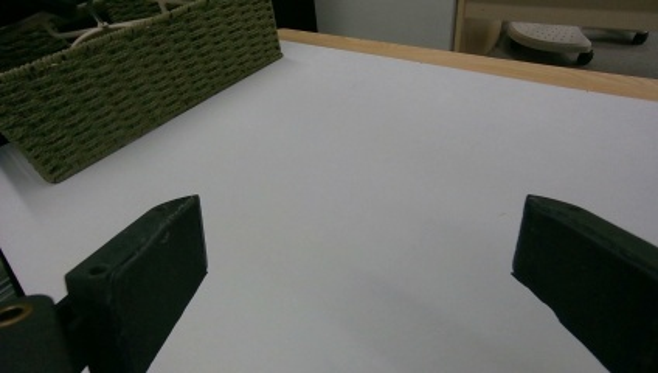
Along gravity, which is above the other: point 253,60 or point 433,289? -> Point 253,60
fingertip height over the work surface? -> 0.129 m
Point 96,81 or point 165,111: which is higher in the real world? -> Point 96,81
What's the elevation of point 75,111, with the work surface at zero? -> 0.062 m
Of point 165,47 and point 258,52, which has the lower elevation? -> Point 258,52
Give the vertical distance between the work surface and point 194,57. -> 0.061 m
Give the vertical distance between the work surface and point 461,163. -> 0.000 m
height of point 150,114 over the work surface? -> 0.022 m
